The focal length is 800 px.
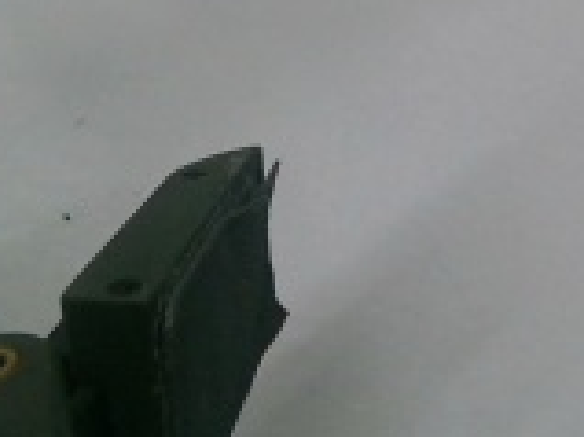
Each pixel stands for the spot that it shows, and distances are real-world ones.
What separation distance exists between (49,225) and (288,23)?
66 millimetres

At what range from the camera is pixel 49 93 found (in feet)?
0.52

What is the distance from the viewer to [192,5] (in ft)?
0.57

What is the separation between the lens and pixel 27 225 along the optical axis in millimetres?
146

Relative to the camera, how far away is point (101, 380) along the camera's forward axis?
73 mm

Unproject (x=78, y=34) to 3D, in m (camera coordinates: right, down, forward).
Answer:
(-0.041, -0.037, 0.167)

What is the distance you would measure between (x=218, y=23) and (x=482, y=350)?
0.288 feet

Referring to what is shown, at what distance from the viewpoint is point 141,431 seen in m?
0.07

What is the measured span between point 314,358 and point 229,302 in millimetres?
54

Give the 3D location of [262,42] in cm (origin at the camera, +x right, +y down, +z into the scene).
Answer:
(-0.6, -3.7, 17.2)

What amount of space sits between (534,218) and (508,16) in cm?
5.6

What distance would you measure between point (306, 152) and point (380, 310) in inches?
1.41

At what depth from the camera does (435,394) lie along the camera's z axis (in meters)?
0.14

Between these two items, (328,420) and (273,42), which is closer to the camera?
(328,420)

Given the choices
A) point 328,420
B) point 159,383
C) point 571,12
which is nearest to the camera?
point 159,383

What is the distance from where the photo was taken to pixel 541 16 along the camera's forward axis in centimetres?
18.8

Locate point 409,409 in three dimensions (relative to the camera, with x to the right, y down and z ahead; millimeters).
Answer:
(21, 33, 137)

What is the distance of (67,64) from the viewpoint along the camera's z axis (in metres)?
0.16

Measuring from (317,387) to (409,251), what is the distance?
1.26 inches

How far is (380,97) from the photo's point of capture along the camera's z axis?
16.9 centimetres

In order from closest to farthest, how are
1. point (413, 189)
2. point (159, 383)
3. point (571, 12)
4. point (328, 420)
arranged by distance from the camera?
point (159, 383)
point (328, 420)
point (413, 189)
point (571, 12)

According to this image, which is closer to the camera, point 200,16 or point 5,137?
point 5,137

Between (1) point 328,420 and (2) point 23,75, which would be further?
(2) point 23,75
